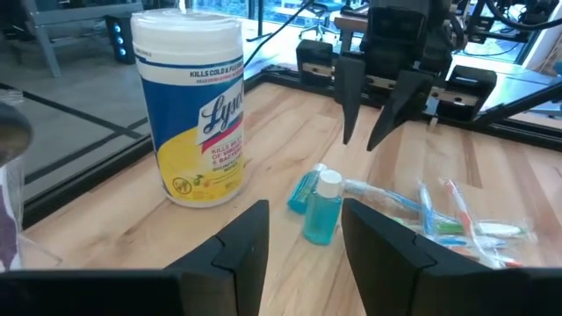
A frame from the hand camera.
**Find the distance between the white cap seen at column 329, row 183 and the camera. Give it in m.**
Around 0.280 meters.

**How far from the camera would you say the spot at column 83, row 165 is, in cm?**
180.5 centimeters from the camera.

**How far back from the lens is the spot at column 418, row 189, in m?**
0.421 meters, roughly.

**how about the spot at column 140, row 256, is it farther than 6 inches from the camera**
Yes

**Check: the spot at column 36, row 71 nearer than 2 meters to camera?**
No

